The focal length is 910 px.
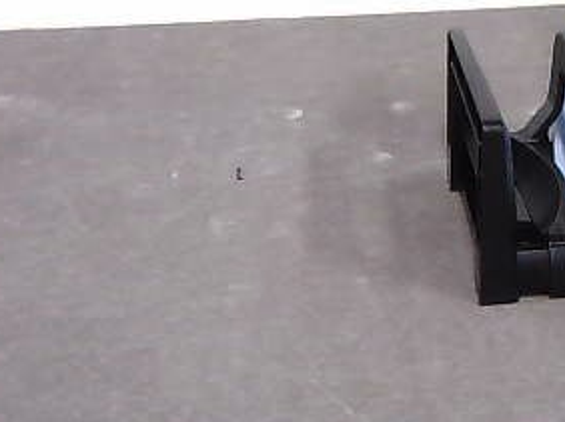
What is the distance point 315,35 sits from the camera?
0.684 meters

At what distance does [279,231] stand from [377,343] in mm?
102

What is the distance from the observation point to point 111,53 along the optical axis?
680 mm

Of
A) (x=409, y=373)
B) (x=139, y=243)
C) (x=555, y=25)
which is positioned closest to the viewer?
(x=409, y=373)

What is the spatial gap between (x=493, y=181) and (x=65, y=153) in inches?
10.80

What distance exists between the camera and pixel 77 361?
1.167ft

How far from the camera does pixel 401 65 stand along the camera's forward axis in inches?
24.23

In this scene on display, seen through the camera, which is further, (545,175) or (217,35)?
(217,35)

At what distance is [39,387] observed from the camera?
1.129 ft

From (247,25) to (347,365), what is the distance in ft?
1.410

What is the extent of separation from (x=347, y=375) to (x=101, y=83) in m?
0.356

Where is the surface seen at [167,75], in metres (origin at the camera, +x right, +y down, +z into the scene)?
(-0.073, -0.088, 0.633)

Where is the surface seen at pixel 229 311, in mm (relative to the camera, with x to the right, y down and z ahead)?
(-21, 41, 375)

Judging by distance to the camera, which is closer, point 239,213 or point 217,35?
point 239,213

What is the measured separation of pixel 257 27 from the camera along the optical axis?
0.708m

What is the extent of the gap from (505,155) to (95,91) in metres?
0.350

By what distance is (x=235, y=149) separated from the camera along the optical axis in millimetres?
518

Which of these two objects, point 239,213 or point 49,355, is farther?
point 239,213

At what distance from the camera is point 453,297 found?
1.204 ft

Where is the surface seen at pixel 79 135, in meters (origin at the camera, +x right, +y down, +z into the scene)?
(-0.113, -0.042, 0.553)

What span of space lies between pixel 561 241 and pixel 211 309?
0.145 m

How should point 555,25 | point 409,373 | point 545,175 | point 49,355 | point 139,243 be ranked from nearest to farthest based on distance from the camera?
point 409,373
point 49,355
point 545,175
point 139,243
point 555,25

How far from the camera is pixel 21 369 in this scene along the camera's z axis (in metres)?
0.355
